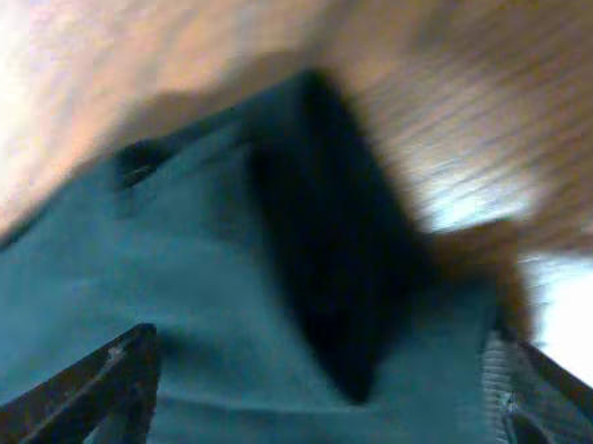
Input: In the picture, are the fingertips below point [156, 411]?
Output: No.
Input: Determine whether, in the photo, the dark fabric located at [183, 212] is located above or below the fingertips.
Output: Above.
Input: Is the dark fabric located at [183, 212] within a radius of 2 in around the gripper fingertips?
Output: No.
